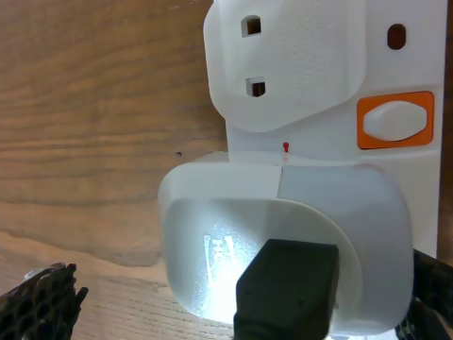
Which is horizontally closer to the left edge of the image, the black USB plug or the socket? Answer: The black USB plug.
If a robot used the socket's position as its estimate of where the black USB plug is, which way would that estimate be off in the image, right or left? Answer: Right.
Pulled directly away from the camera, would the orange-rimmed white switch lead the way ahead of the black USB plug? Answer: Yes.
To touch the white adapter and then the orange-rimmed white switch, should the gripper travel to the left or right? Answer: Right.
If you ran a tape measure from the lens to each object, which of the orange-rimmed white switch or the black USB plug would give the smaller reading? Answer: The black USB plug.
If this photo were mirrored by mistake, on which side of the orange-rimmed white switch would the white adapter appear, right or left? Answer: Right.
